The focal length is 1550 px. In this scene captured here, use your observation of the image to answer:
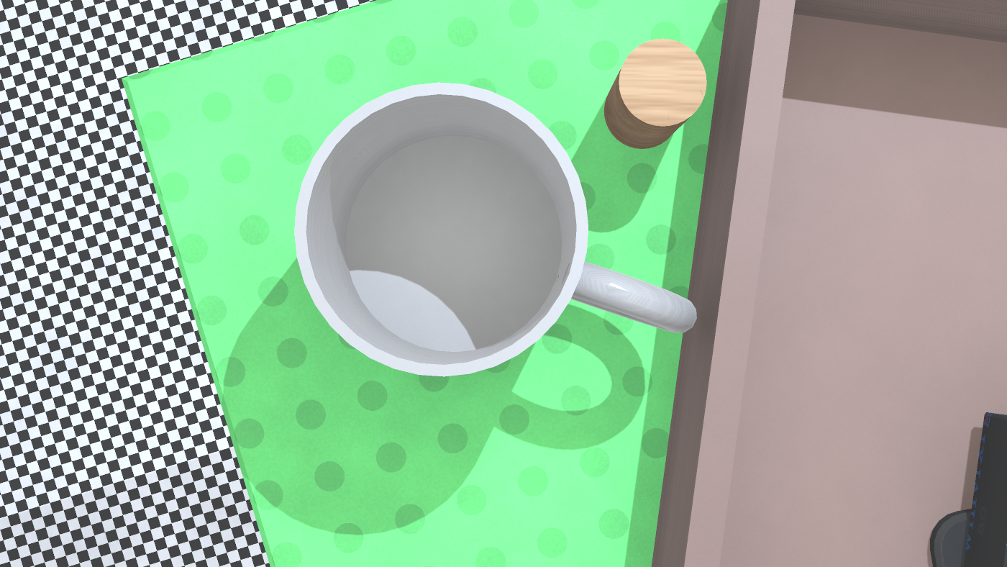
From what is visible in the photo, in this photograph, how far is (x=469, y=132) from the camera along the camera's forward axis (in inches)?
18.86

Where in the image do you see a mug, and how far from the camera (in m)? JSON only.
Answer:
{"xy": [454, 234], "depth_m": 0.493}

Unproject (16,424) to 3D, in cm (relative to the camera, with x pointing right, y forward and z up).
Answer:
(-39.3, 125.4, -11.4)

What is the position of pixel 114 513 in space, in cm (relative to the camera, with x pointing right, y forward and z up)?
(-31.4, 125.3, -18.6)

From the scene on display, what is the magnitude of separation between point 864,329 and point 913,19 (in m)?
0.098

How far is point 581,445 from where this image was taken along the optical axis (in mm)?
496

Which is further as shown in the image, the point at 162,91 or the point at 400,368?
the point at 162,91

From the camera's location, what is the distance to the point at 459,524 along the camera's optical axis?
496mm

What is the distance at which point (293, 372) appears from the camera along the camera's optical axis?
496 millimetres

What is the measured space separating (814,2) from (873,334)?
106 millimetres

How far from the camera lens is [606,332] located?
49.6 cm

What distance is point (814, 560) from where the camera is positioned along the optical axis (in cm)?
49.3

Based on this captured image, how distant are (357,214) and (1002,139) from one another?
0.678 ft

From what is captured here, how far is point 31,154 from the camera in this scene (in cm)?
125.6

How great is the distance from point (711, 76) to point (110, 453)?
0.872 metres

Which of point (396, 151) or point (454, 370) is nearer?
point (454, 370)

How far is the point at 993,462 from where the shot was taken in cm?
46.7
